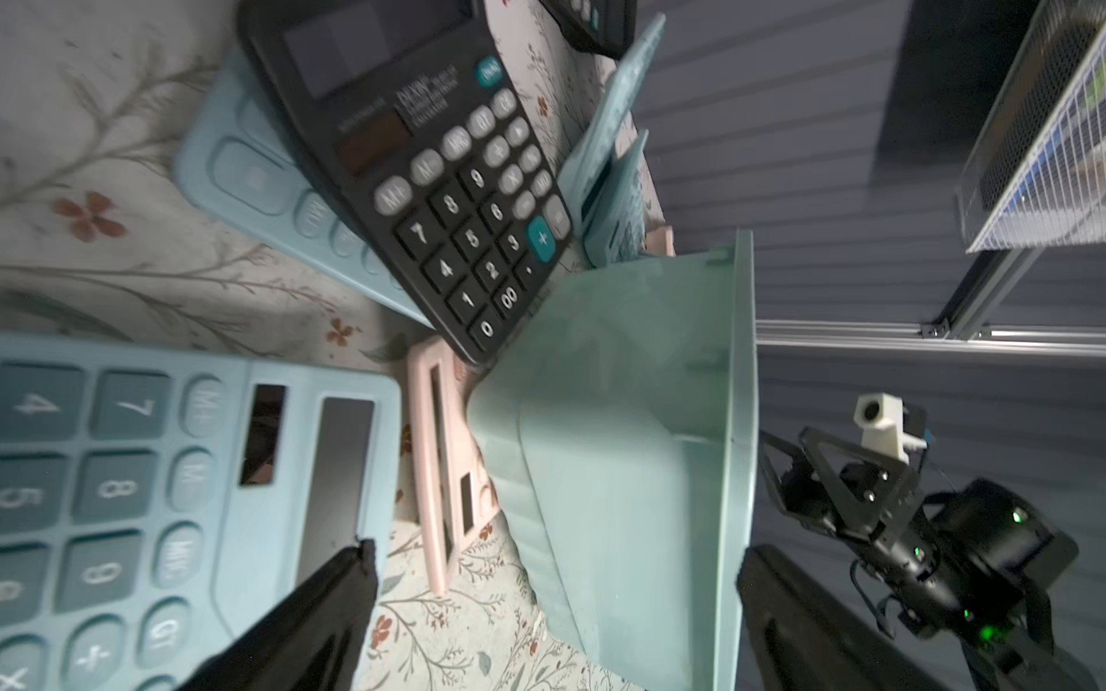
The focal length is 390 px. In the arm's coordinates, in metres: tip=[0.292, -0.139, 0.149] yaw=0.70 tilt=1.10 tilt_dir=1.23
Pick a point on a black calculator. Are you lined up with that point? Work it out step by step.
Black calculator: pixel (389, 90)
Spot straight below the gripper: (312, 484)
Offset right in the picture ~ 0.015 m
Offset up in the picture ~ 0.142 m
Picture right, in the arm's axes = (cos(yaw), sin(yaw)) = (cos(0.70), sin(0.70)) = (0.765, 0.644)
Picture up, in the arm's axes = (-sin(yaw), cos(yaw)) = (-0.644, 0.765)
Move = offset right * picture right + offset up * picture up = 0.015 * (0.765, 0.644) + 0.142 * (-0.644, 0.765) = (-0.080, 0.118) m
New position = tip + move = (0.292, -0.139) + (-0.080, 0.118) = (0.212, -0.021) m
Length of the move = sqrt((-0.080)**2 + 0.118**2) = 0.143 m
Lined up (within 0.02 m)? 0.143 >= 0.02, so no
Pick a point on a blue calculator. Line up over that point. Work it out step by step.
Blue calculator: pixel (193, 473)
Spot straight below the gripper: (312, 484)
Offset right in the picture ~ -0.034 m
Offset up in the picture ~ 0.012 m
Picture right, in the arm's axes = (cos(yaw), sin(yaw)) = (cos(0.70), sin(0.70)) = (0.765, 0.644)
Picture up, in the arm's axes = (-sin(yaw), cos(yaw)) = (-0.644, 0.765)
Move = offset right * picture right + offset up * picture up = -0.034 * (0.765, 0.644) + 0.012 * (-0.644, 0.765) = (-0.034, -0.013) m
New position = tip + move = (0.292, -0.139) + (-0.034, -0.013) = (0.258, -0.152) m
Length of the move = sqrt((-0.034)**2 + (-0.013)**2) = 0.036 m
Lined up to begin with (within 0.02 m)? 0.036 >= 0.02, so no
